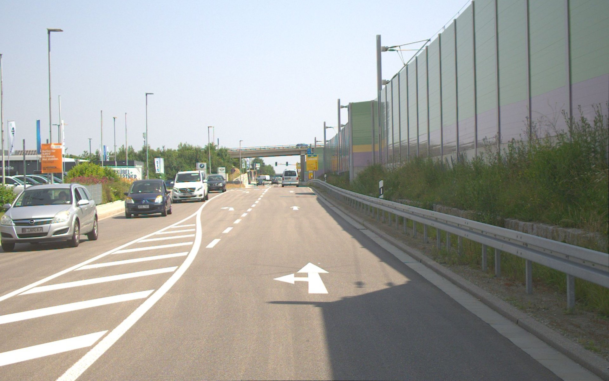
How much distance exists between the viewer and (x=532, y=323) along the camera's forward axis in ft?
36.1

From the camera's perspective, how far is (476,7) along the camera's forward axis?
34839 mm

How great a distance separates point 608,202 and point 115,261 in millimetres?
8590

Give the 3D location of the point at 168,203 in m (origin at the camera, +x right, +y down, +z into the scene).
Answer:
(-5.58, 0.71, 45.27)

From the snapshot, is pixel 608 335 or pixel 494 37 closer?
pixel 608 335

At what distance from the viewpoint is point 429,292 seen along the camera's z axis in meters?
14.2

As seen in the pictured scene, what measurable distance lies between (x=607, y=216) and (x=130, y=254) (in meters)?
10.2

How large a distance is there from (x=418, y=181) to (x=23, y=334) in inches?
1367

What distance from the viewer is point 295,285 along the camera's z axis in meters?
15.0

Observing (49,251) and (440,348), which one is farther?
(49,251)

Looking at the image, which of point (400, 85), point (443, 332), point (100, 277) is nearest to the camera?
point (443, 332)

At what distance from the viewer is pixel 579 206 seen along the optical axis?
1828 cm

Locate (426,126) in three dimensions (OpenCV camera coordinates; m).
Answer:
(5.55, -2.67, 48.57)

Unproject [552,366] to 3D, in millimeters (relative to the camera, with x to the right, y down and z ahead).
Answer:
(2035, 1457, 8857)

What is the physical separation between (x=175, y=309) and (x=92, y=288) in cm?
297

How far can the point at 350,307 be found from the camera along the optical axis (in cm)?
1250

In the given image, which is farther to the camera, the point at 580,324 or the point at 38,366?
the point at 580,324

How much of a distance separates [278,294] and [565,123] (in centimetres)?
1011

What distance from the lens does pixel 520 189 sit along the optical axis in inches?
945

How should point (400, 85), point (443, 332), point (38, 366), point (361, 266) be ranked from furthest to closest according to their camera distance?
point (400, 85)
point (361, 266)
point (443, 332)
point (38, 366)

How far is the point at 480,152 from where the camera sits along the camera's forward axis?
34935 mm

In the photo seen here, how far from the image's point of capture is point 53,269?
18528 millimetres

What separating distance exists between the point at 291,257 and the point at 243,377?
11.7 m
